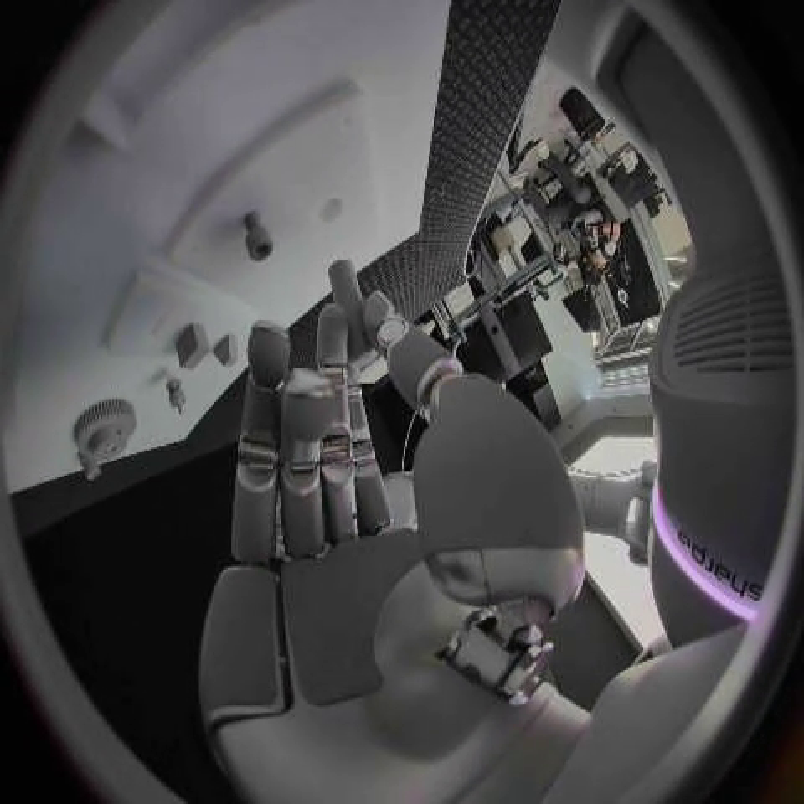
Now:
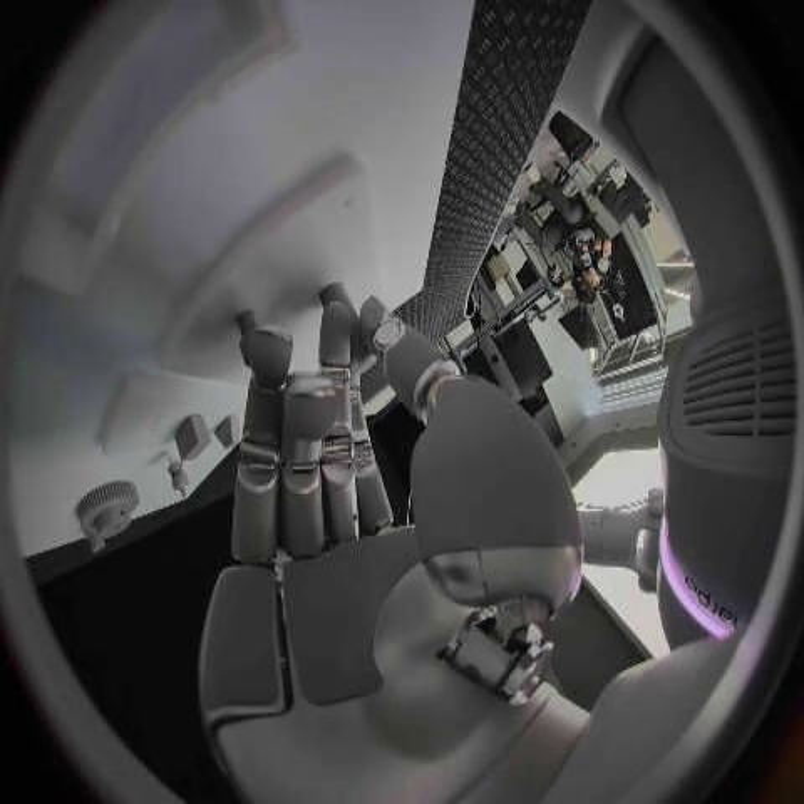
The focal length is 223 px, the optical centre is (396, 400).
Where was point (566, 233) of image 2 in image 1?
[575, 213]
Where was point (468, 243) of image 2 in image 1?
[464, 193]
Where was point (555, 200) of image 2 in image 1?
[563, 178]
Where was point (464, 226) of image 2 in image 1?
[460, 172]
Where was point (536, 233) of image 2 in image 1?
[543, 209]
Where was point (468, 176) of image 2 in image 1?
[461, 117]
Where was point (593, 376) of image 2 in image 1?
[594, 359]
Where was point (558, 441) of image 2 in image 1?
[555, 422]
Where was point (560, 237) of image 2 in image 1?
[567, 215]
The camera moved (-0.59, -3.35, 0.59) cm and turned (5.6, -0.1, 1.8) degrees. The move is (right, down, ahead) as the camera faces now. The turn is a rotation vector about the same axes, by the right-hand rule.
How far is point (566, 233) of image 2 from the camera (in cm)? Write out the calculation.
In image 1: (575, 213)
Lens distortion: too large to triangulate
Depth: about 155.3 cm
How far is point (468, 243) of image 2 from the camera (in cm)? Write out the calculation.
In image 1: (464, 193)
Lens distortion: too large to triangulate
Depth: about 20.7 cm
